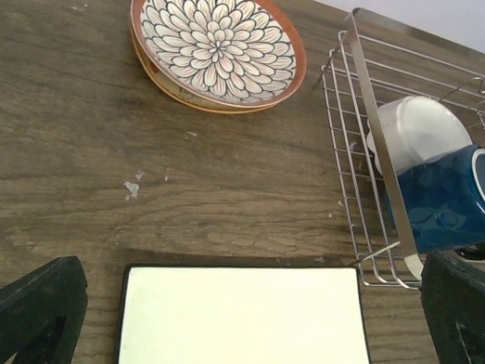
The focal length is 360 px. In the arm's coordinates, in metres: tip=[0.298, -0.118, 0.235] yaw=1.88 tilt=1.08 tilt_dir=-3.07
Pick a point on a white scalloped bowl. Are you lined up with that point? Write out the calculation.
White scalloped bowl: at (419, 130)
Spot straight below the gripper: (136, 345)
Gap right in the picture ≈ 0.278 m
Gap up in the picture ≈ 0.225 m
Picture right, in the arm's axes = (cos(yaw), sin(yaw)) = (cos(1.88), sin(1.88)) = (-0.304, 0.953)
Picture up, in the arm's axes = (-sin(yaw), cos(yaw)) = (-0.953, -0.304)
Move = gap right * picture right + gap up * picture up = 0.278 * (-0.304, 0.953) + 0.225 * (-0.953, -0.304) = (-0.299, 0.197) m
New position = tip + move = (0.298, -0.118) + (-0.299, 0.197) = (-0.001, 0.079) m
Length of the move = sqrt((-0.299)^2 + 0.197^2) = 0.358 m
Lined up (within 0.02 m)? 0.358 >= 0.02, so no
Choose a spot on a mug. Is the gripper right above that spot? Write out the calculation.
Mug: at (451, 198)
Spot straight below the gripper: (136, 345)
Gap right in the picture ≈ 0.225 m
Gap up in the picture ≈ 0.107 m
Picture right, in the arm's axes = (cos(yaw), sin(yaw)) = (cos(1.88), sin(1.88)) = (-0.304, 0.953)
Picture up, in the arm's axes = (-sin(yaw), cos(yaw)) = (-0.953, -0.304)
Move = gap right * picture right + gap up * picture up = 0.225 * (-0.304, 0.953) + 0.107 * (-0.953, -0.304) = (-0.170, 0.182) m
New position = tip + move = (0.298, -0.118) + (-0.170, 0.182) = (0.128, 0.064) m
Length of the move = sqrt((-0.170)^2 + 0.182^2) = 0.249 m
Lined up (within 0.02 m)? 0.249 >= 0.02, so no
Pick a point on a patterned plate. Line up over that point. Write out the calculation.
Patterned plate: at (218, 39)
Spot straight below the gripper: (136, 345)
Gap right in the picture ≈ 0.039 m
Gap up in the picture ≈ 0.323 m
Picture right, in the arm's axes = (cos(yaw), sin(yaw)) = (cos(1.88), sin(1.88)) = (-0.304, 0.953)
Picture up, in the arm's axes = (-sin(yaw), cos(yaw)) = (-0.953, -0.304)
Move = gap right * picture right + gap up * picture up = 0.039 * (-0.304, 0.953) + 0.323 * (-0.953, -0.304) = (-0.320, -0.061) m
New position = tip + move = (0.298, -0.118) + (-0.320, -0.061) = (-0.022, -0.179) m
Length of the move = sqrt((-0.320)^2 + (-0.061)^2) = 0.326 m
Lined up before the move (within 0.02 m)? 0.326 >= 0.02, so no
